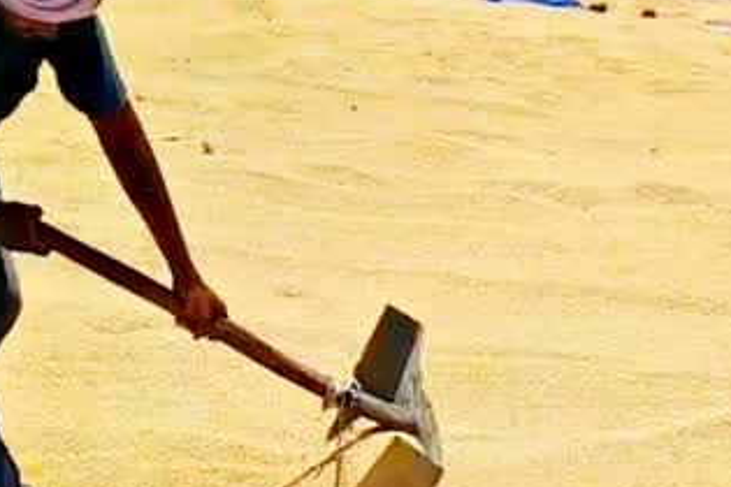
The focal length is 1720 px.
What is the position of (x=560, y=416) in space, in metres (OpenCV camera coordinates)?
(0.40, 0.35, 3.48)

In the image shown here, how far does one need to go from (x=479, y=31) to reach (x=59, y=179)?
2.84m

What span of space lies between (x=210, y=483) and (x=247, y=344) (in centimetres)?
57

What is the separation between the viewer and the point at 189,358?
12.3ft

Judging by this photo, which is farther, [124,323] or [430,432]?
[124,323]

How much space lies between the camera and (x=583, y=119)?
603 cm

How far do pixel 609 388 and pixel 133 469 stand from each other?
104 centimetres

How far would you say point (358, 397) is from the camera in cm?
274

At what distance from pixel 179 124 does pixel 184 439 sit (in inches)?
103

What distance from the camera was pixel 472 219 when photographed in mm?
4861

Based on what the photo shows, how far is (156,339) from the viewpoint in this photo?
3.86 meters

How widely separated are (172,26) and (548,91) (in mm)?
1666

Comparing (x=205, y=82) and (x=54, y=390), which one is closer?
(x=54, y=390)

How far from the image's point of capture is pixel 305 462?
3238 mm

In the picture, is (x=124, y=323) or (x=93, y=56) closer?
(x=93, y=56)

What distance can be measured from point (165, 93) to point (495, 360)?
269 centimetres

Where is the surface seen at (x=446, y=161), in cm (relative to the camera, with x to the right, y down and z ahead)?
(26, -26, 545)

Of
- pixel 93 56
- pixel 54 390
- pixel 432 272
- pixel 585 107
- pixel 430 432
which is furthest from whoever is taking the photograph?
pixel 585 107

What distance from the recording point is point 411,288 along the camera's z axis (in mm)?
4275

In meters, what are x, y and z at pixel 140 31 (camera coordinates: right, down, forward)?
(-0.90, -0.85, 7.04)

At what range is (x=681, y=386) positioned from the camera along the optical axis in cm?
362

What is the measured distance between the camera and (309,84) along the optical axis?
6.35m

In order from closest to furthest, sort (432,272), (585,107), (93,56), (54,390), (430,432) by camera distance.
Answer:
(93,56), (430,432), (54,390), (432,272), (585,107)
